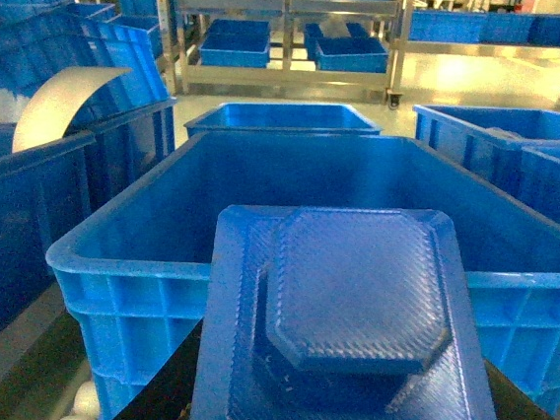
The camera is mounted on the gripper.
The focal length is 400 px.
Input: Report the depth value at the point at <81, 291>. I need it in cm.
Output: 20.6 centimetres.
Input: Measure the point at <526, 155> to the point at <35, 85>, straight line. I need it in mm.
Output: 708 millimetres.
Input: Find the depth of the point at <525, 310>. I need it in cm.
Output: 20.4 centimetres.
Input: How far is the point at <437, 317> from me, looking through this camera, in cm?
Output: 6.2 centimetres.
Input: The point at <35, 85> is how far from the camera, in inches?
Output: 23.7 inches.
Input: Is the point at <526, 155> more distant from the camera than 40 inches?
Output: No.
